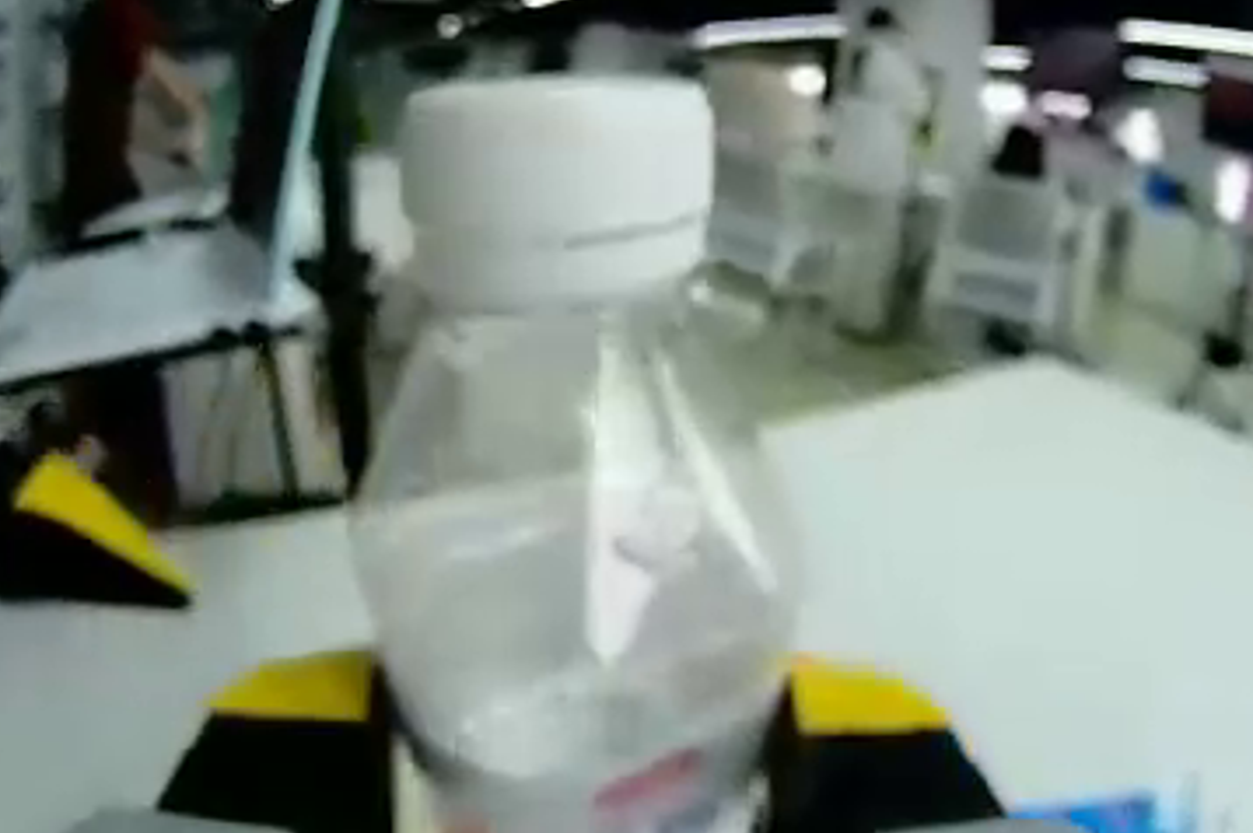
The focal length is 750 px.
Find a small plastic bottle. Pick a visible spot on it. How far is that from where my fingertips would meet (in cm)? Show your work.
Where the fingertips would meet: pixel (635, 633), depth ≈ 12.8 cm
Small plastic bottle: pixel (565, 516), depth ≈ 7.1 cm
Forward = object depth - fingertip depth = 7.1 - 12.8 = -5.7 cm
Right of the fingertips ≈ -1.2 cm
Down from the fingertips ≈ -3.7 cm
Straight-line distance = sqrt(forward^2 + right^2 + down^2) = sqrt((-5.7)^2 + (-1.2)^2 + (-3.7)^2) = 6.9 cm
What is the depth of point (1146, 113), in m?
3.629
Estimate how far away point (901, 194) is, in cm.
301.4
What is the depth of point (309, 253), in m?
0.648
